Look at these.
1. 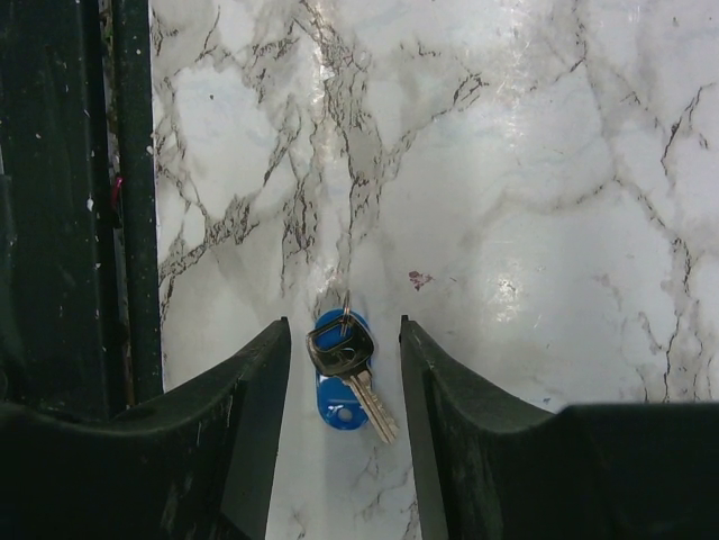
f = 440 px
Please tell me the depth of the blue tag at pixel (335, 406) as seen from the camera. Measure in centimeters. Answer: 17.3 centimetres
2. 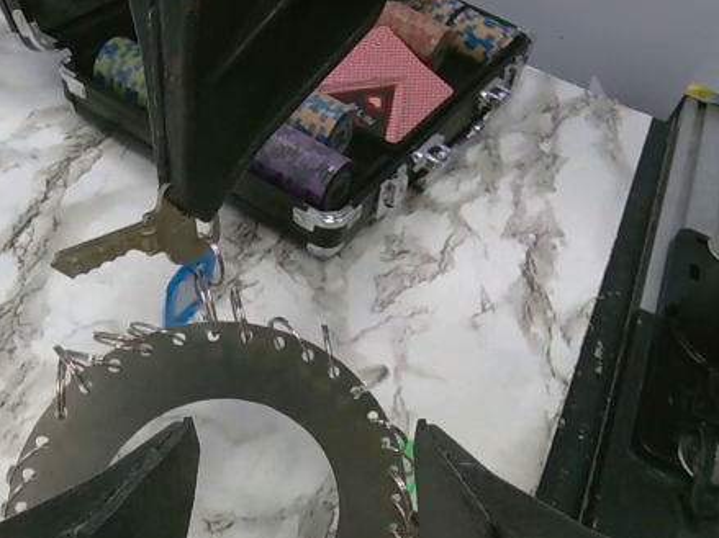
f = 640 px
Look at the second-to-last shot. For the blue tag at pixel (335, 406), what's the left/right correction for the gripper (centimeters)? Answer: left by 0.5 centimetres
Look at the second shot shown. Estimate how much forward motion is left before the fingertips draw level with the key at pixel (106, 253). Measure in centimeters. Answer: 4.8 centimetres
